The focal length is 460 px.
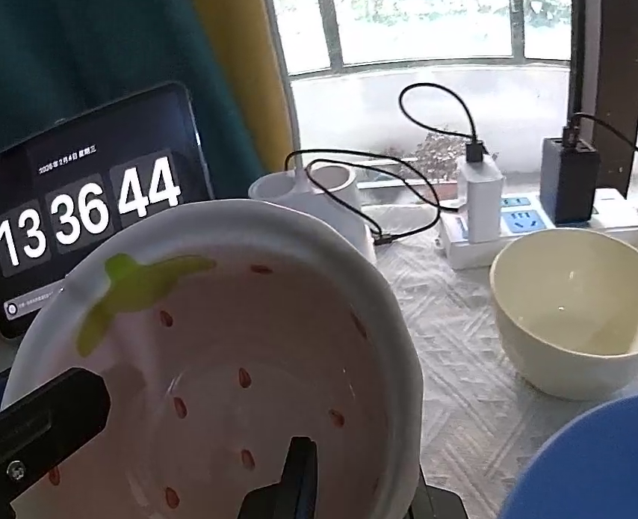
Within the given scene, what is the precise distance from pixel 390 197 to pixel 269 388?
1.109 ft

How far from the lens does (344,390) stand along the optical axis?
0.430 feet

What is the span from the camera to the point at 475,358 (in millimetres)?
291

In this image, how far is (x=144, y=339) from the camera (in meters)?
0.14

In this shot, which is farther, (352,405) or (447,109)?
(447,109)

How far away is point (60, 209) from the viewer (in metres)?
0.37

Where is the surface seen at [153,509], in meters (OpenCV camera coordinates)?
(-0.057, 0.081, 0.130)

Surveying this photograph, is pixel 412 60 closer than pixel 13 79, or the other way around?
pixel 13 79

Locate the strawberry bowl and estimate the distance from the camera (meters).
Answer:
[214, 394], 0.150 meters

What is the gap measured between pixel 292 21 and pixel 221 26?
1.59 m

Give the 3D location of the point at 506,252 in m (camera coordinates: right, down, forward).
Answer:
(0.118, -0.007, 0.275)

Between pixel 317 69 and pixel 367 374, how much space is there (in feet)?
6.28

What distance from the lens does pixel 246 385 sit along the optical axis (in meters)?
0.15

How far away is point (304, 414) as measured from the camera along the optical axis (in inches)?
5.48

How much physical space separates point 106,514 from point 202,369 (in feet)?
0.20

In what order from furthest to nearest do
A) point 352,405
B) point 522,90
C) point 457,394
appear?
point 522,90 > point 457,394 > point 352,405

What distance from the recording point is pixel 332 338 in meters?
0.13

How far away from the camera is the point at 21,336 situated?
394 mm
